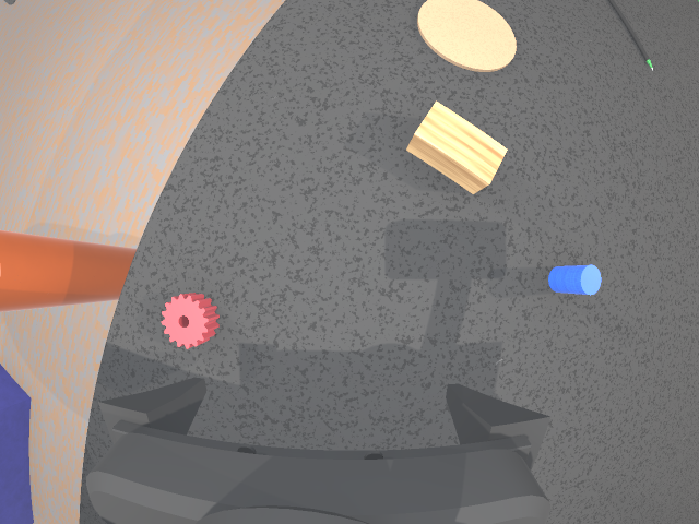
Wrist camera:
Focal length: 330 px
Prompt: How far apart, point to point, are the block at pixel (x=457, y=149) and the gear at pixel (x=196, y=317)?
(A) 106 mm
(B) 30 mm
(C) 198 mm
(D) 57 mm
Response: (C)

Prompt: is the point at (x=44, y=71) behind the coaster at pixel (x=466, y=34) depth-wise
(A) No
(B) Yes
Response: (B)

Prompt: Figure out the depth difference between the pen at pixel (x=631, y=32) and the closer block at pixel (x=457, y=149)
(A) 82 mm
(B) 37 mm
(C) 55 mm
Response: (B)

